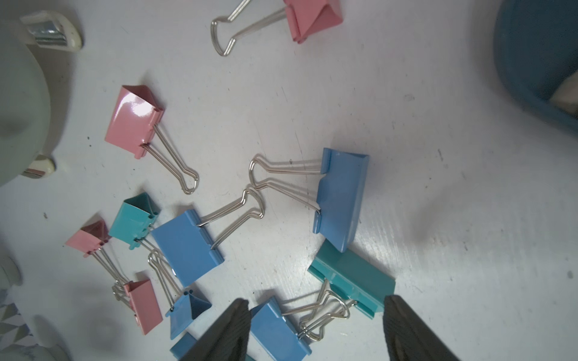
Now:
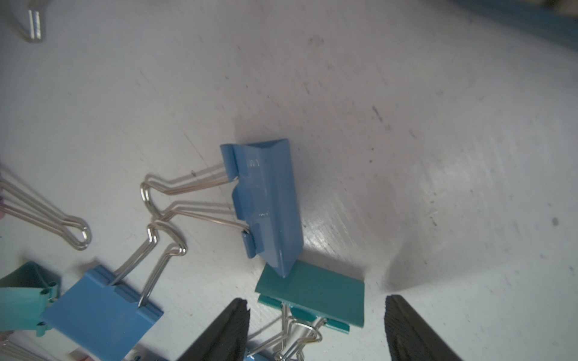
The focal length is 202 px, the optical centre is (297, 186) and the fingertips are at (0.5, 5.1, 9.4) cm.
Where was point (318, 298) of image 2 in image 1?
[359, 278]
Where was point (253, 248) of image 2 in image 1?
[318, 226]
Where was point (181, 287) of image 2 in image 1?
[246, 243]
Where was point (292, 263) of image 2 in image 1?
[346, 246]
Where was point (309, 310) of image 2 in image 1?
[346, 288]
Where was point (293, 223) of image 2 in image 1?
[356, 217]
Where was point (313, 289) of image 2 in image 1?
[356, 270]
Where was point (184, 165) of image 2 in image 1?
[286, 154]
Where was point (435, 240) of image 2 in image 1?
[463, 262]
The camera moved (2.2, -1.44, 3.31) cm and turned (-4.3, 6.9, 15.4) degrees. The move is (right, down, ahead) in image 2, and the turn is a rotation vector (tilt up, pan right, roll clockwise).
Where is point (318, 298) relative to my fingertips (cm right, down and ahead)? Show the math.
In image 1: (359, 278)
Lens distortion: small
Without the rotation = (359, 278) rotated by (4.3, -6.9, -15.4) degrees = (351, 242)
Shift in y = 242 − 298 = -56 px
Pixels from centre = 242 − 186 = 56 px
Depth = (focal length × move down − pixels from centre × move ahead) / shift = (202 × (-1.44) − 56 × 3.31) / (-56) = (-290.88 − 185.36) / (-56) = -476.24 / (-56) = 8.5 cm
Right of the camera ≈ 0.9 cm
Down from the camera ≈ 4.4 cm
Offset = (right, down, depth) − fingertips = (0.9, 4.4, 8.5) − (0.5, 5.1, 9.4) = (0.4, -0.7, -0.9) cm
Would the fingertips close on that exact spot? maybe
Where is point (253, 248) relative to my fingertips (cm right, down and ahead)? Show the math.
In image 1: (318, 226)
Lens distortion: small
Without the rotation = (318, 226) rotated by (4.3, -6.9, -15.4) degrees = (301, 207)
Shift in x = 301 − 253 = 48 px
Pixels from centre = 301 − 297 = 4 px
Depth = (focal length × move right − pixels from centre × move ahead) / shift = (202 × 2.2 − 4 × 3.31) / 48 = (444.4 − 13.24) / 48 = 431.16 / 48 = 9.0 cm
Right of the camera ≈ -2.0 cm
Down from the camera ≈ 2.6 cm
Offset = (right, down, depth) − fingertips = (-2.0, 2.6, 9.0) − (0.5, 5.1, 9.4) = (-2.5, -2.5, -0.4) cm
Would the fingertips close on that exact spot? no
